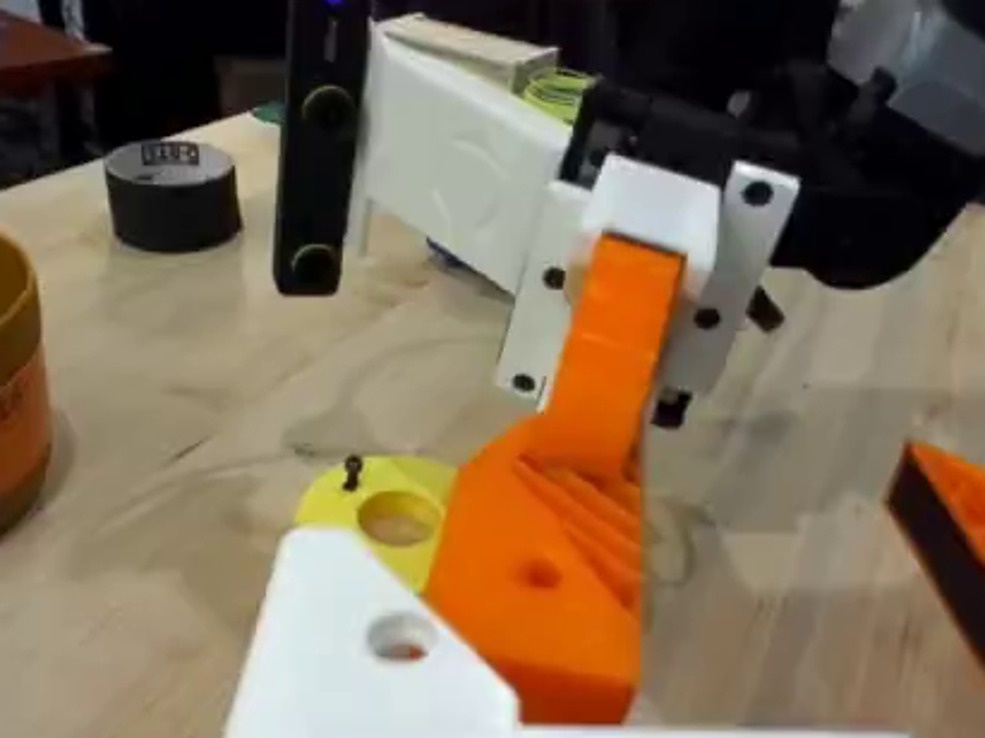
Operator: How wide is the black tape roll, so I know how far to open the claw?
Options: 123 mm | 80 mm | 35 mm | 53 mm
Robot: 80 mm
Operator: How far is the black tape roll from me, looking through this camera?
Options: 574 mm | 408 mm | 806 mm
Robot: 574 mm
